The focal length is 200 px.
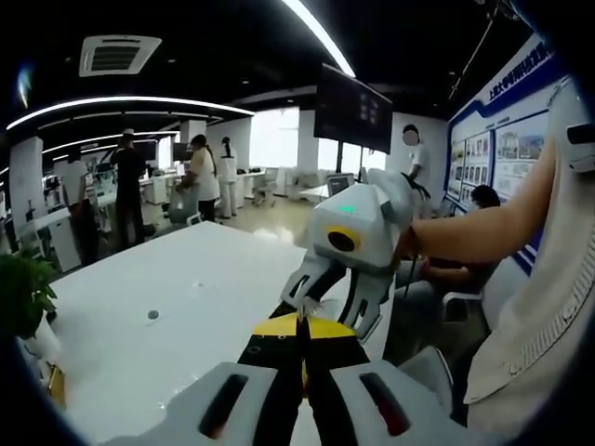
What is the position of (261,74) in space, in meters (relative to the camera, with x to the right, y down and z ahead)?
(-0.767, -2.865, 2.949)

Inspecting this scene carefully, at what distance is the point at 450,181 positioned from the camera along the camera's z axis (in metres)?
3.054

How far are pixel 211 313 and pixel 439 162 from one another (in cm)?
474.3

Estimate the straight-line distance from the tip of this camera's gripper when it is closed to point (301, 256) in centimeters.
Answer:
75.1

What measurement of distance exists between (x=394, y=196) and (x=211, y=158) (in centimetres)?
242.6

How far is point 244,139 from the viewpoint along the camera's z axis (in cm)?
555.8

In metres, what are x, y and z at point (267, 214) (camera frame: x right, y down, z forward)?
(-0.720, -0.189, 4.111)

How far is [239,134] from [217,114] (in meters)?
1.060

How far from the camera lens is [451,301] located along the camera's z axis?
717 mm

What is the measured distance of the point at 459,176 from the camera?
2.548m

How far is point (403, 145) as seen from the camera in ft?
12.365

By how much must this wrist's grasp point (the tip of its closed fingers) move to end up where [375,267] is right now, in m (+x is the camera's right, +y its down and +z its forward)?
(0.067, -0.012, 0.037)

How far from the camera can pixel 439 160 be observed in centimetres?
343.1

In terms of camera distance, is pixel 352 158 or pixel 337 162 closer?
pixel 337 162

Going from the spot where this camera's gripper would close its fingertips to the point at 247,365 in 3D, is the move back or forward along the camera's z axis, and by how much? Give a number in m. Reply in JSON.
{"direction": "back", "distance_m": 0.069}

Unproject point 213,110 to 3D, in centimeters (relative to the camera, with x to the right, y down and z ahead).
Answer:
(-273.1, -350.7, 492.6)

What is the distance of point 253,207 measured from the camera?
14.933 ft

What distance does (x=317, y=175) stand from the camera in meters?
4.821

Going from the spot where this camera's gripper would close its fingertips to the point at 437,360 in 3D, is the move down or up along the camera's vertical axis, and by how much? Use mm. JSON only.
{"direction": "down", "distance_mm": 189}

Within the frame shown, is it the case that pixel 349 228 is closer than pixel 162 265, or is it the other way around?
pixel 349 228

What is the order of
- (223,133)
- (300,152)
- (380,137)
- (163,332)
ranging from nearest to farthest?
(163,332) < (380,137) < (300,152) < (223,133)

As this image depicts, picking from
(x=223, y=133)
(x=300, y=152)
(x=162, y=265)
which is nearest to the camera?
(x=162, y=265)

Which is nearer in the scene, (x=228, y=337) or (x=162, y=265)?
(x=228, y=337)

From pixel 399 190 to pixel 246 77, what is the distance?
424.1 cm

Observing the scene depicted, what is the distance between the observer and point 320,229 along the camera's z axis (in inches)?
6.43

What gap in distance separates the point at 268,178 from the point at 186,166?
85.61 inches

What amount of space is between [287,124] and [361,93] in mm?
4697
